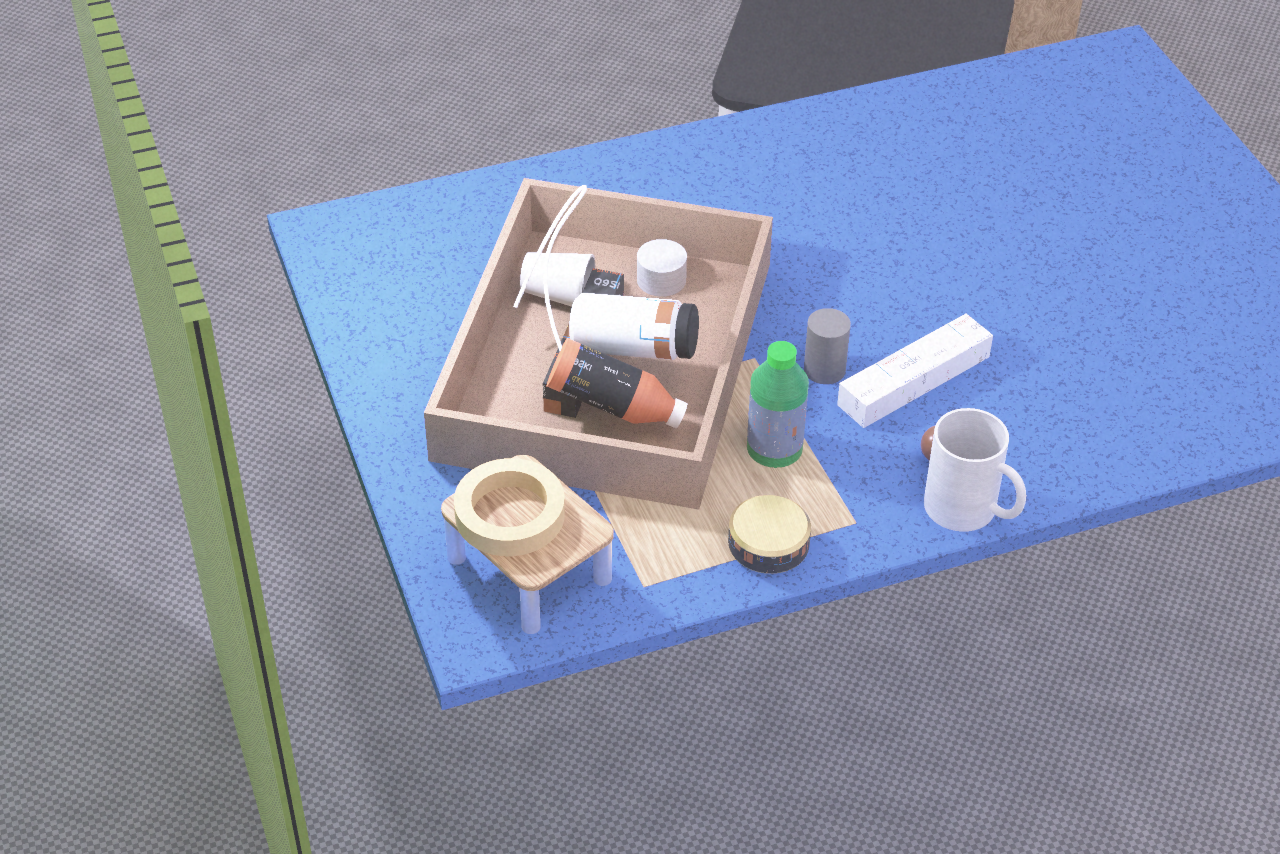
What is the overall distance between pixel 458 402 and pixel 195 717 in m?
0.958

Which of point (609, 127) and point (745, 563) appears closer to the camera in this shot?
point (745, 563)

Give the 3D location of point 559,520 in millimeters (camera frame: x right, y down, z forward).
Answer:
(-80, 93, 2132)

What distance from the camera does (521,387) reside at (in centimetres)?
238.8

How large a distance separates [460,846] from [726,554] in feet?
2.960

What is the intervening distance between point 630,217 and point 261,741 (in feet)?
2.465

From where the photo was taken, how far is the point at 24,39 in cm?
421.7

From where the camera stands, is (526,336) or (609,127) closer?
(526,336)

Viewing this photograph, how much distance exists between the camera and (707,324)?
2461 mm

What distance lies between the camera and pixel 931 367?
236.9cm

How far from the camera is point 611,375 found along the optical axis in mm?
2278

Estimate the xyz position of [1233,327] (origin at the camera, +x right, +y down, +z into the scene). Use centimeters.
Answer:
(68.6, -11.5, 246.9)

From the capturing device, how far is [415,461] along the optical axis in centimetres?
231.4

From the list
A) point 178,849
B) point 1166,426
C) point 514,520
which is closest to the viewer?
point 514,520

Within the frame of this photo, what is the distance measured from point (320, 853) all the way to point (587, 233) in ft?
3.184

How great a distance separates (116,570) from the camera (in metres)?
3.272

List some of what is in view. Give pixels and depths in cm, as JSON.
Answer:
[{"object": "cup", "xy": [560, 275], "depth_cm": 243.7}, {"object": "cylinder", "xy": [661, 267], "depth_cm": 247.3}]

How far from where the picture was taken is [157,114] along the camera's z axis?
159.62 inches
